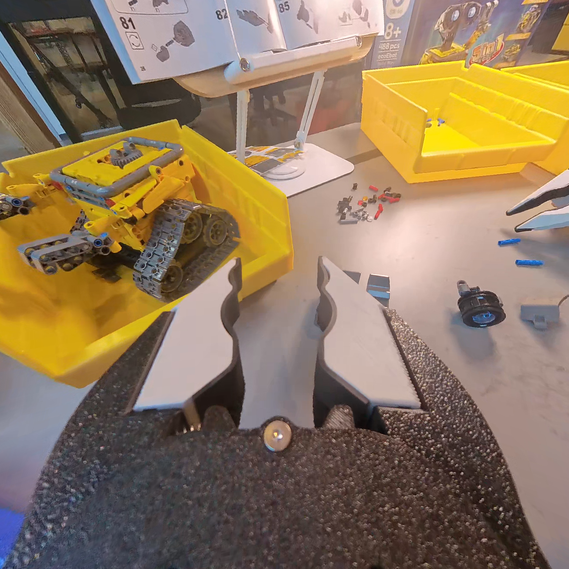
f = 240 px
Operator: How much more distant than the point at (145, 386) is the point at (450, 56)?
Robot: Roughly 16.8 inches.
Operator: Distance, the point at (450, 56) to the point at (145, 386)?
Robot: Close to 29.9 inches.
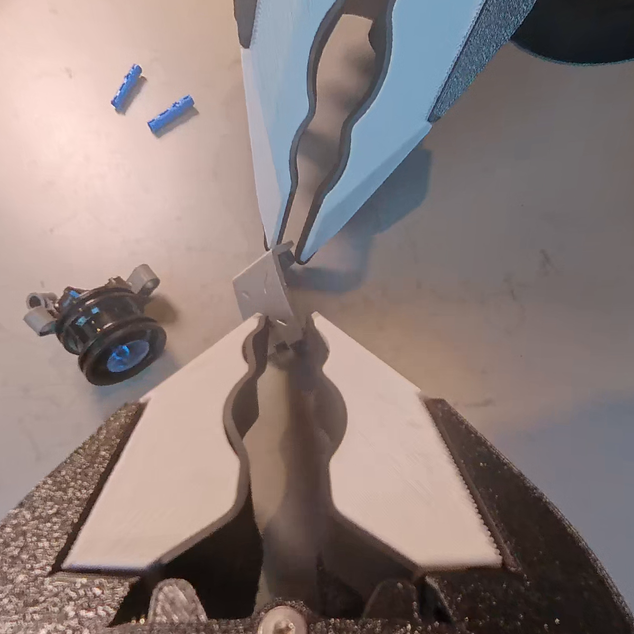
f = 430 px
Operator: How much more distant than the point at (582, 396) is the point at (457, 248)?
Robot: Roughly 1.0 inches.
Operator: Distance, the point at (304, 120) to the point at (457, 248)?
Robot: Close to 3.2 inches.
